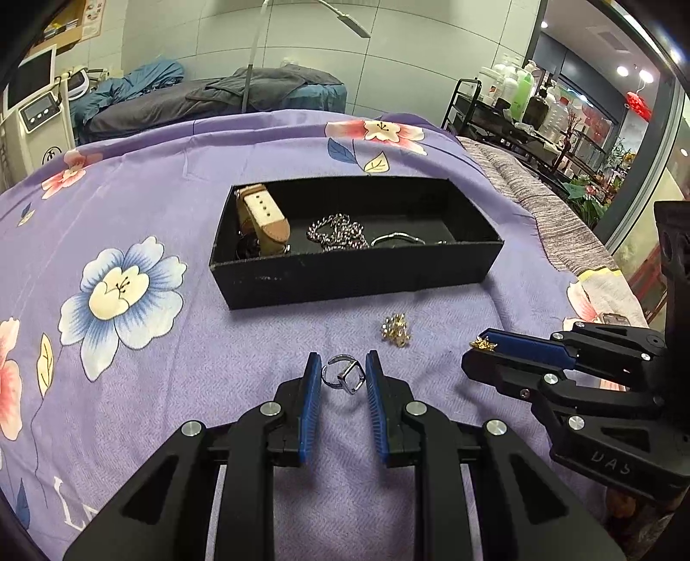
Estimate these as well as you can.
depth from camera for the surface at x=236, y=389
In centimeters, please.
13.2
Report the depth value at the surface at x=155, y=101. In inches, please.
26.8
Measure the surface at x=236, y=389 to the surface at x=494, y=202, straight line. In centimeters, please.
34.4
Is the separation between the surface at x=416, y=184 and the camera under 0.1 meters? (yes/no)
No
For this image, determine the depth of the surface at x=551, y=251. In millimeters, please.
298
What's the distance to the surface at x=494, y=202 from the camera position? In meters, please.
0.289
